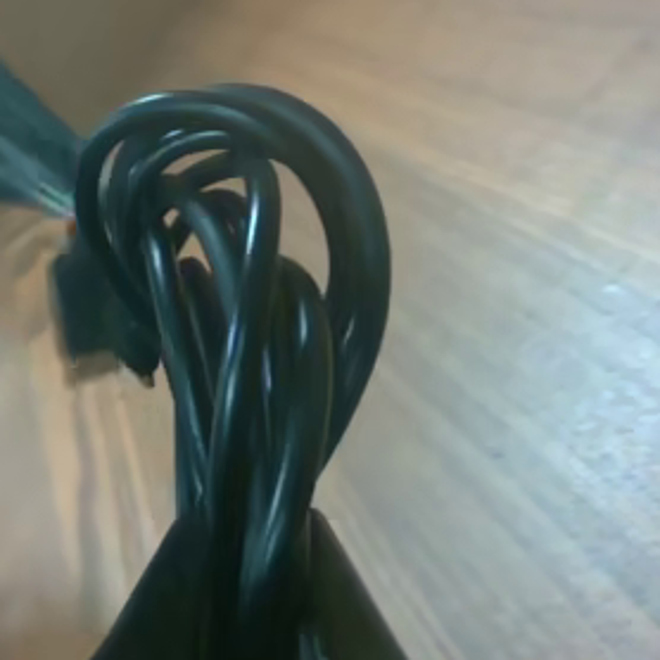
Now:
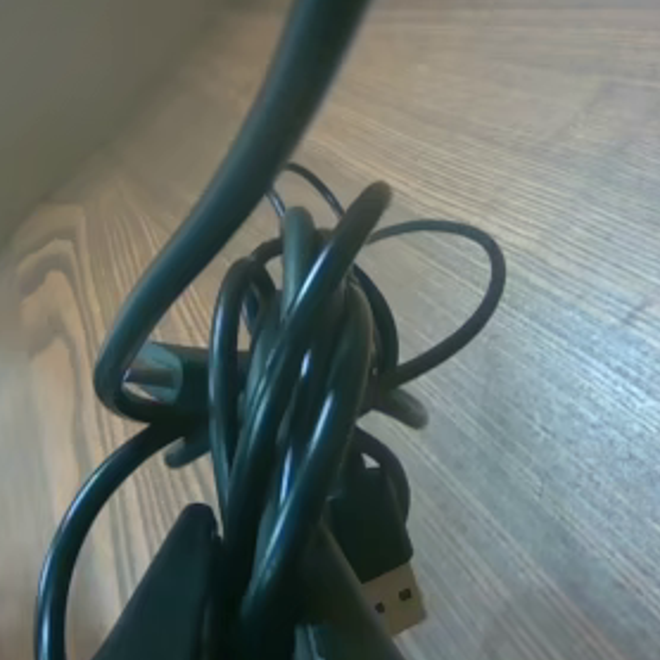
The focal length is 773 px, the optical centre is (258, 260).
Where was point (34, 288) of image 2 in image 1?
[26, 270]
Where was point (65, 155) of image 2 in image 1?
hidden
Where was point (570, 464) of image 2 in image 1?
[625, 453]
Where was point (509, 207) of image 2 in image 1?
[538, 174]
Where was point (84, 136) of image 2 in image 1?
[74, 109]
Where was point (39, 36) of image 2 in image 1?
[23, 5]
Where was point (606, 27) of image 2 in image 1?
out of view
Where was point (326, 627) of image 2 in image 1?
on the gripper
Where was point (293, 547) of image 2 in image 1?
on the gripper
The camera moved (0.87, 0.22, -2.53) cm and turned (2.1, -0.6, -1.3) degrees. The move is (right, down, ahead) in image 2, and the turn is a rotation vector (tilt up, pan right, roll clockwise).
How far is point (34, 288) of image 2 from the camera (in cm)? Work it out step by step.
Same point in image 1: (26, 270)
Lens distortion: small
With the camera's turn undone = (26, 270) rotated by (-2.1, 0.6, 1.3) degrees = (34, 293)
Disparity in y = 293 - 288 = 5 px, too small to triangulate
Depth: about 74.0 cm
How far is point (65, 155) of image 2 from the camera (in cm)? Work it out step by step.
Same point in image 1: hidden, so can't triangulate
Depth: about 90.1 cm
